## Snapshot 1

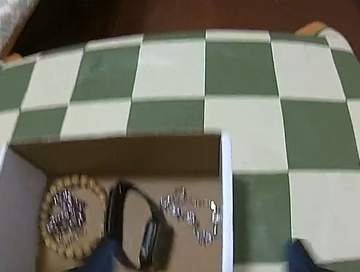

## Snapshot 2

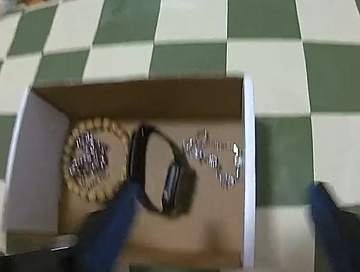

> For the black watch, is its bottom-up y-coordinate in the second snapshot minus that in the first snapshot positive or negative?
positive
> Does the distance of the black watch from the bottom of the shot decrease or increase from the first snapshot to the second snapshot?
increase
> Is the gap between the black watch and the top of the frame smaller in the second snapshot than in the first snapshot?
yes
